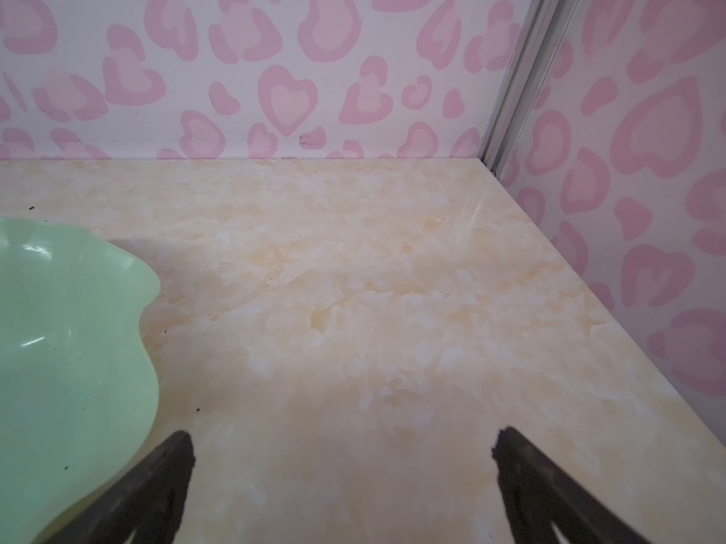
The TCP must translate sideways to align with the pale green fruit bowl at (34, 380), by 18 cm left.
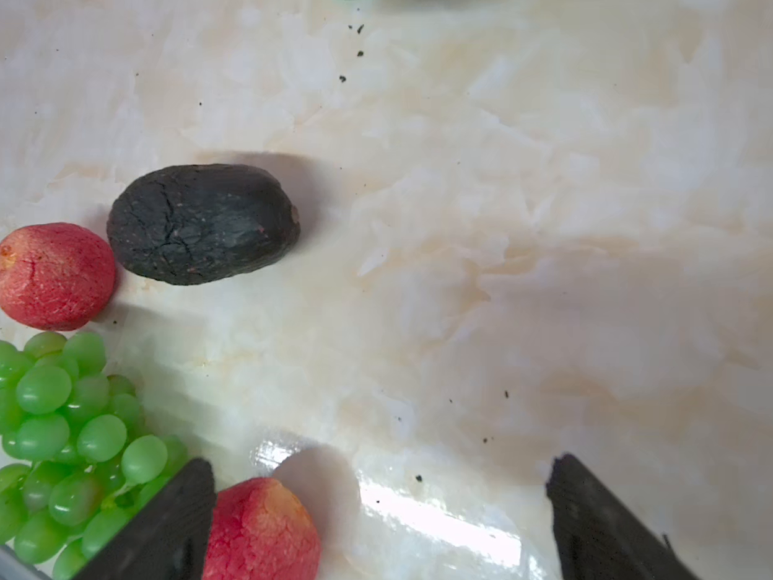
The TCP must translate sideways to align with the red fruit at (53, 279), by 16 cm left.
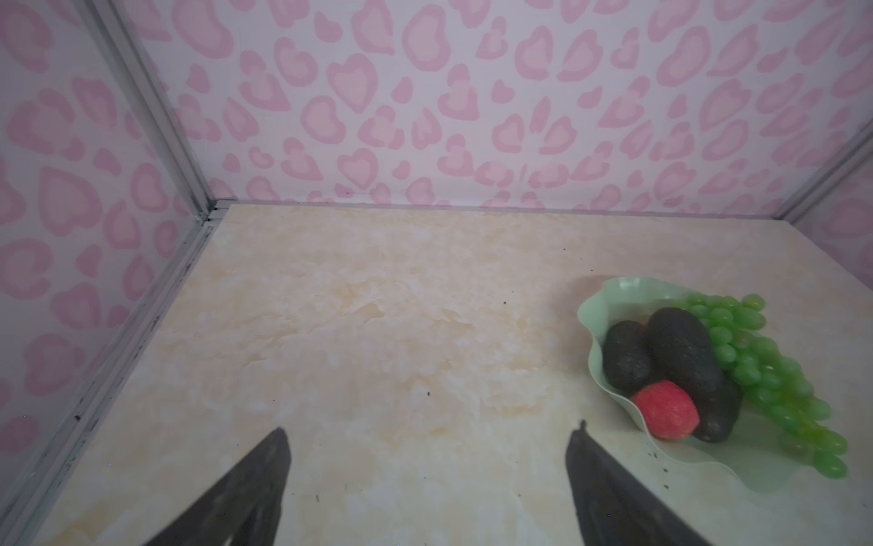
The TCP must translate sideways to align with the red fruit at (665, 404), by 25 cm right.
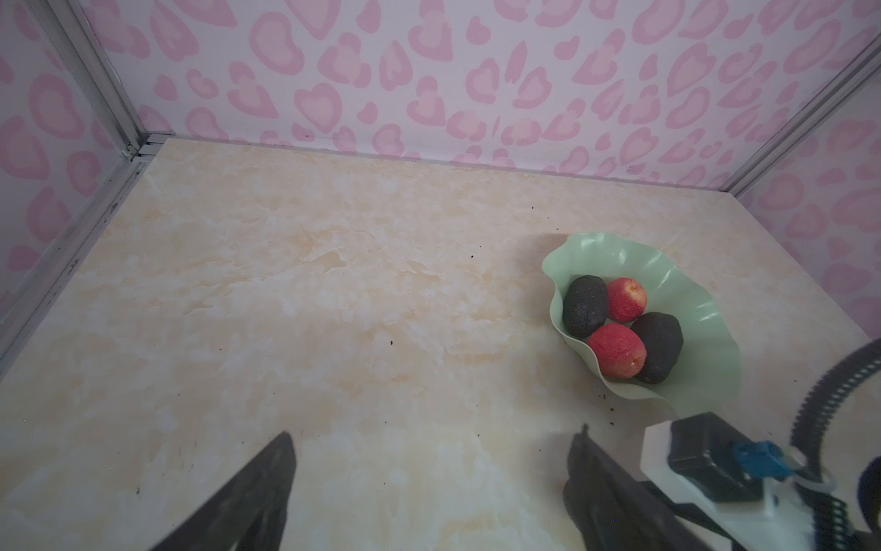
The TCP must translate sideways to align with the pale green fruit bowl at (702, 383), by 30 cm right.
